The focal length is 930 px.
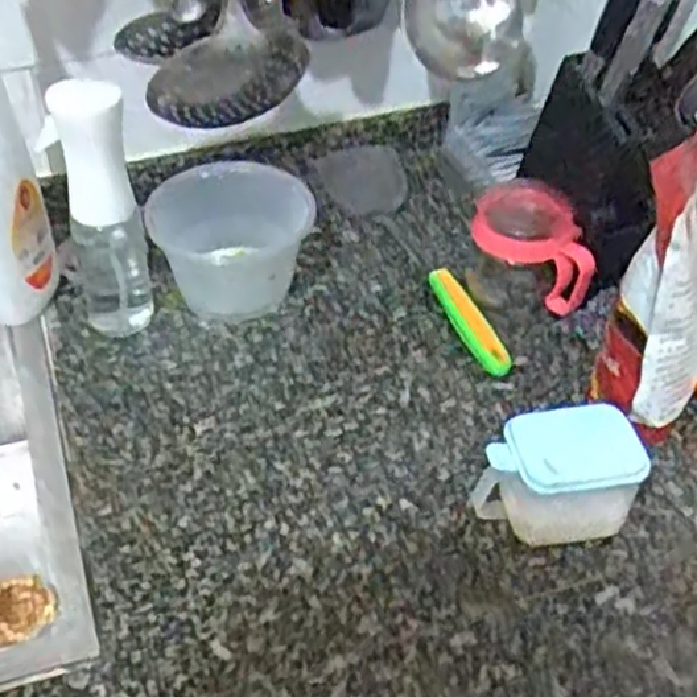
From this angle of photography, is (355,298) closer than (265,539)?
No

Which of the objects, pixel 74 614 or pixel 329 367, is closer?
pixel 74 614

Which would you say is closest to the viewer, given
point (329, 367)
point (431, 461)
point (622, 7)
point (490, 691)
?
point (490, 691)

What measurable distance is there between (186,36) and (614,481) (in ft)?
1.462

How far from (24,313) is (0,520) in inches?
8.71

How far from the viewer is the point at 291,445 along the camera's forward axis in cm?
72.2

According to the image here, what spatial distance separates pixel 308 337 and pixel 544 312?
19.9 cm

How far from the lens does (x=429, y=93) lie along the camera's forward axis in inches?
35.43

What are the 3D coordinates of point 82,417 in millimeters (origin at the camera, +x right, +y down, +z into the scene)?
(-215, 56, 738)

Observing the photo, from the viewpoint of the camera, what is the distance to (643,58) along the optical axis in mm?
656

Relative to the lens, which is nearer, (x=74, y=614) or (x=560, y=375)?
(x=74, y=614)

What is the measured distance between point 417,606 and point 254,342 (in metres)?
0.285

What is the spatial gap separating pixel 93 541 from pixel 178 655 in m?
0.115

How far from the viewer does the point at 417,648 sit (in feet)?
1.955

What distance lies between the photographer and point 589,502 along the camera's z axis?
613mm

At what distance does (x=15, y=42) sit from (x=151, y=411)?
0.324 meters

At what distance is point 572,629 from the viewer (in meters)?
0.600

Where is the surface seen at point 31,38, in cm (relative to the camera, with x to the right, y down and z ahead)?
(-26.5, -25.8, 75.9)

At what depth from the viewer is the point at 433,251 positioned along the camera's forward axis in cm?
87.3

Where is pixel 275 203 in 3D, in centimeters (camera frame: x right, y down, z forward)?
(-6.5, -12.8, 81.8)

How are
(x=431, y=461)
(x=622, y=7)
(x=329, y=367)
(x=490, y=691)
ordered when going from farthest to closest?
(x=329, y=367) → (x=431, y=461) → (x=622, y=7) → (x=490, y=691)

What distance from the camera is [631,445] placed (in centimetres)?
59.8

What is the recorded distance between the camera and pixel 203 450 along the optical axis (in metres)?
0.717
